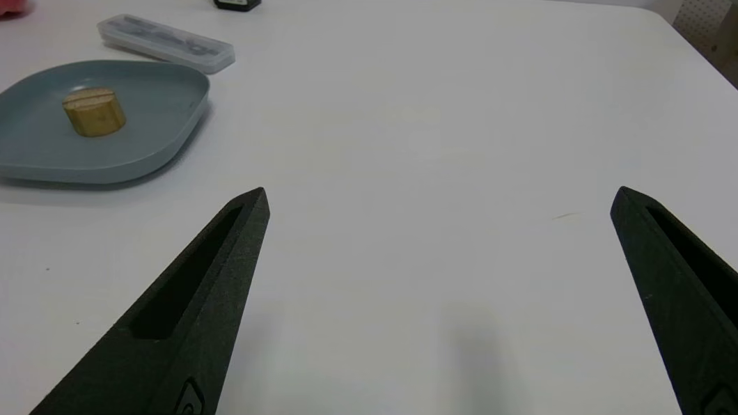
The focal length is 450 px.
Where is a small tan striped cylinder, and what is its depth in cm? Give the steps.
Pixel: (93, 111)
Edges: (84, 88), (103, 135)
Size in the image = √((103 − 84)² + (135 − 88)²) = 51 px
Actual size ≈ 3.4 cm
Distance = focal length × actual size ÷ size in the image = 450 × 3.4 ÷ 51 = 30.0 cm
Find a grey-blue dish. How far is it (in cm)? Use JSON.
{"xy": [152, 99], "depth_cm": 33.9}
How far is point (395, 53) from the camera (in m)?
0.433
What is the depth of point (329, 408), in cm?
18.5
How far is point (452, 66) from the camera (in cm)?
42.1
